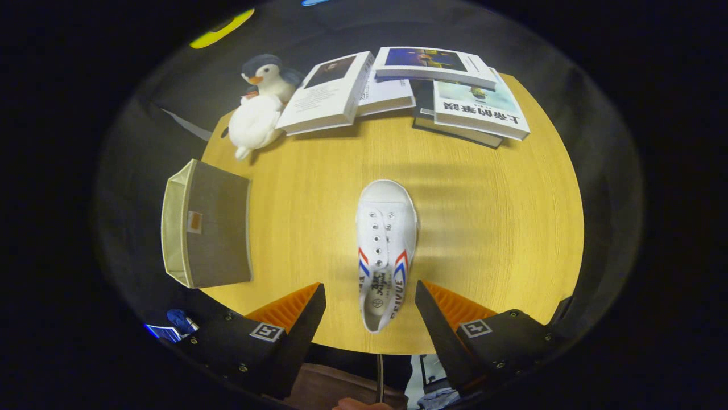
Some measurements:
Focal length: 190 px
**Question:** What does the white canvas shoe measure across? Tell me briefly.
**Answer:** 7.3 cm or so.

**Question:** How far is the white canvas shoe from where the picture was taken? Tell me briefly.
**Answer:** Estimated at 23.2 cm.

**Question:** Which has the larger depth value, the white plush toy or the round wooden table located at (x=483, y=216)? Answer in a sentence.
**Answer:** The white plush toy is further away.

